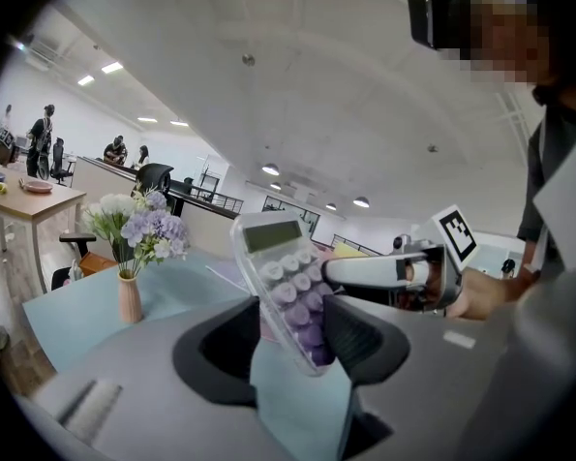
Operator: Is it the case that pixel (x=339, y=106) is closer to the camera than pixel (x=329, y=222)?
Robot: Yep.
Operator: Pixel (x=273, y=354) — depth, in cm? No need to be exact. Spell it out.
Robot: Thirty-three centimetres.
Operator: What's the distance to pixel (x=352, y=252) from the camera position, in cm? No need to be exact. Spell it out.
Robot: Forty-eight centimetres.
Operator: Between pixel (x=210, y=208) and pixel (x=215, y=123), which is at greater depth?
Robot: Pixel (x=215, y=123).
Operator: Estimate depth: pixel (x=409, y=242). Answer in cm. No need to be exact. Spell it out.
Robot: Fifteen centimetres.
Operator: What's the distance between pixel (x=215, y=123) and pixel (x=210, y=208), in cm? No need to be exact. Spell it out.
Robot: Three hundred thirty-two centimetres.
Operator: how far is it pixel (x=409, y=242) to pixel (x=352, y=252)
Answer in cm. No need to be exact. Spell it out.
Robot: Thirty-five centimetres.
